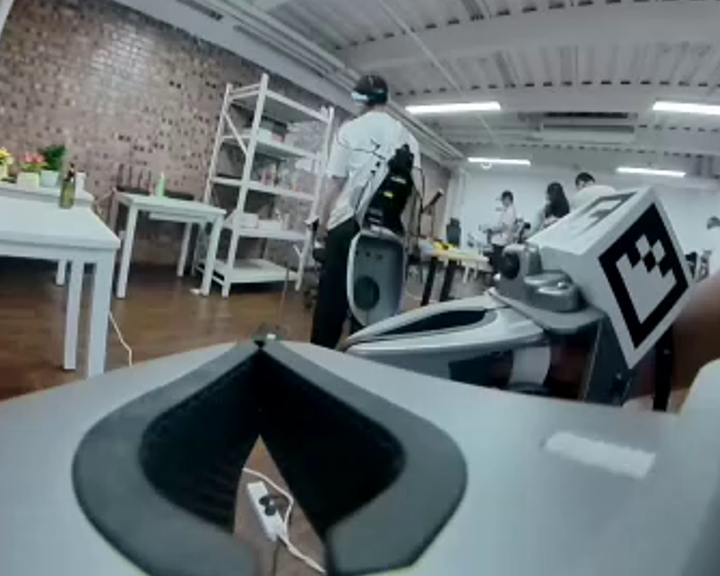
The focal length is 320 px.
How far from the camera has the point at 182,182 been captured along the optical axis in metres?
2.395

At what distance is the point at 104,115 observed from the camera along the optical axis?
65.62 inches

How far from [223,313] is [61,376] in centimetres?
124.3

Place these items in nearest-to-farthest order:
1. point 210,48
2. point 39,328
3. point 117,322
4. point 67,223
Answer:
point 67,223
point 39,328
point 117,322
point 210,48

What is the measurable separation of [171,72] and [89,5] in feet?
2.883

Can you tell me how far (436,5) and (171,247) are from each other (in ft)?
10.860

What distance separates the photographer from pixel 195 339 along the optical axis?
68.55 inches

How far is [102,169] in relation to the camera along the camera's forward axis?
1.815 m

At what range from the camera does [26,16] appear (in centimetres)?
89.7

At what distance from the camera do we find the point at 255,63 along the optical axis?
2563 millimetres

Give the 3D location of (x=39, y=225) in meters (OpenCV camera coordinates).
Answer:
(-0.836, -0.116, 0.586)

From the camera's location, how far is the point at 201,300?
89.33 inches

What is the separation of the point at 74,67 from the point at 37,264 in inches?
60.89

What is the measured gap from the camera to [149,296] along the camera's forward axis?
201.6 centimetres

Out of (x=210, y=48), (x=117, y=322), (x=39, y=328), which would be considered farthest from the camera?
(x=210, y=48)

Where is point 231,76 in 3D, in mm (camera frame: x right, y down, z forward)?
(-1111, -1945, 2410)

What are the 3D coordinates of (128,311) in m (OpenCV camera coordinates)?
(-1.396, 0.223, 1.715)

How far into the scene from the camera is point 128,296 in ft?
6.179

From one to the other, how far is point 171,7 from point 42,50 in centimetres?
116.0

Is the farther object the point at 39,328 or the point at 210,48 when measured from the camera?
the point at 210,48

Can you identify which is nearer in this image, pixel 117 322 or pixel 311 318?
pixel 117 322

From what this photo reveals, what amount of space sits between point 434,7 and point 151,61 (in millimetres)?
2602
